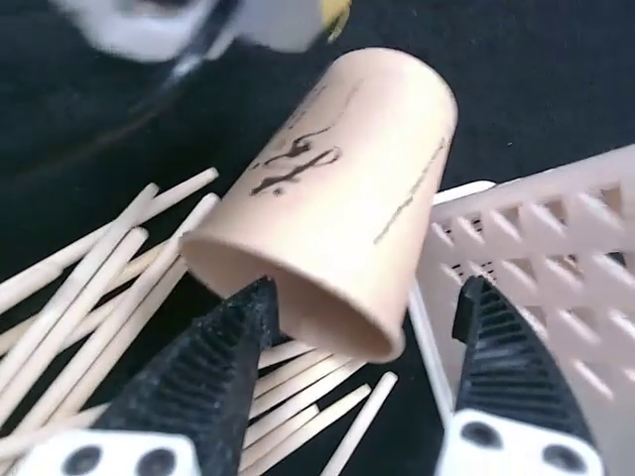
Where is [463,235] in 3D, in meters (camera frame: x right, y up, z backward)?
(0.056, -0.002, -0.167)

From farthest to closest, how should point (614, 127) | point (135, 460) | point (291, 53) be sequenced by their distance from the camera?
point (614, 127) → point (291, 53) → point (135, 460)

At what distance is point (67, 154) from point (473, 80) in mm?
191

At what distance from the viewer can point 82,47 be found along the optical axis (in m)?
0.167

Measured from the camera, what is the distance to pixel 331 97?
0.149 metres

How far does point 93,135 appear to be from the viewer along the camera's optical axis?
0.165 metres

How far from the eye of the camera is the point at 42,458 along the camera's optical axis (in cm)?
7.2

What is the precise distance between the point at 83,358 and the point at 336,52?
163 millimetres

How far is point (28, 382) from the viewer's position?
14.9 centimetres

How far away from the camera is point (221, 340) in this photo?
105 mm

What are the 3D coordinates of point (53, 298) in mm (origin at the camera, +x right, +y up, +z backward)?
(-88, -23, -155)

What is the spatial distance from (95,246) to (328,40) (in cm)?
13.3

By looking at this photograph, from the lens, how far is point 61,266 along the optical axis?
15.6 centimetres

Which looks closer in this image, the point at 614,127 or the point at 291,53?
the point at 291,53

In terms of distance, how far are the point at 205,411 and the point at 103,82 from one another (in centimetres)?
13.4

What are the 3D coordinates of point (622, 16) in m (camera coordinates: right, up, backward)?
(0.199, 0.138, -0.287)

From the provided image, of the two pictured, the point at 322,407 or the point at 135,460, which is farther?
the point at 322,407

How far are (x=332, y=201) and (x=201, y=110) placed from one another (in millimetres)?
87

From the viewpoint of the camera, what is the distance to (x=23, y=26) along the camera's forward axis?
6.32 inches

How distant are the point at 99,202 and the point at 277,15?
109 mm

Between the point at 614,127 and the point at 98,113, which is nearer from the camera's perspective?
the point at 98,113

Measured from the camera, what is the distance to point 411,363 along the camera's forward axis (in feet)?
0.667

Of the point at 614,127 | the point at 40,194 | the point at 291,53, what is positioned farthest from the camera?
the point at 614,127
